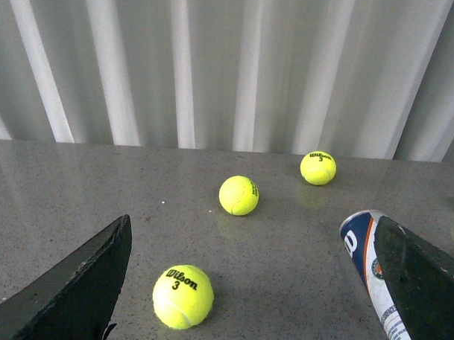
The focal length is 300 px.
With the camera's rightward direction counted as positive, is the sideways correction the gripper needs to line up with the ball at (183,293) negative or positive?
negative
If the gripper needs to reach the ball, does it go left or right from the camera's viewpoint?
left
